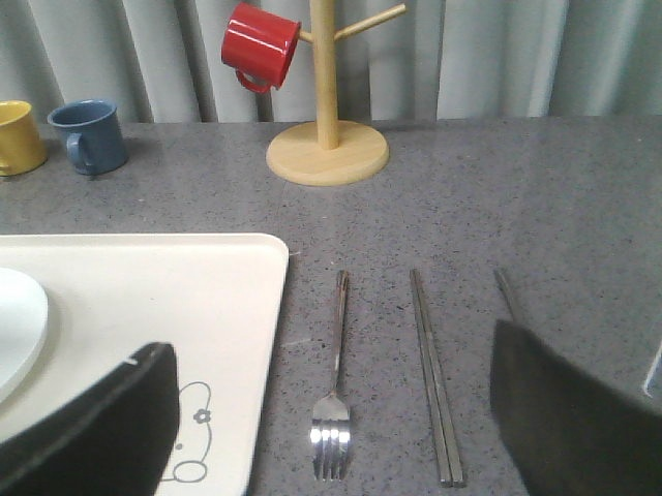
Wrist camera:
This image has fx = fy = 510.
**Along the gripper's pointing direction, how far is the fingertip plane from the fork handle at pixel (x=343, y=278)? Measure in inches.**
11.9

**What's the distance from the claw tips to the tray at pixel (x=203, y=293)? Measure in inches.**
13.2

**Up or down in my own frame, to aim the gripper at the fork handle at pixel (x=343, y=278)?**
down

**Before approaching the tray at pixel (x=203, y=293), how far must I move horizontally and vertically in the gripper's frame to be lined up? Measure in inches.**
left by 4.4; down by 5.0

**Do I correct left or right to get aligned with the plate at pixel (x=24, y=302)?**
left

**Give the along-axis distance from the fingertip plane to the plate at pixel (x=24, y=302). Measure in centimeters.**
27.3

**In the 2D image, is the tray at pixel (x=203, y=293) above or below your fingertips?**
above

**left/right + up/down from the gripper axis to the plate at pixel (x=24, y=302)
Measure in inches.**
left by 9.9; down by 5.0

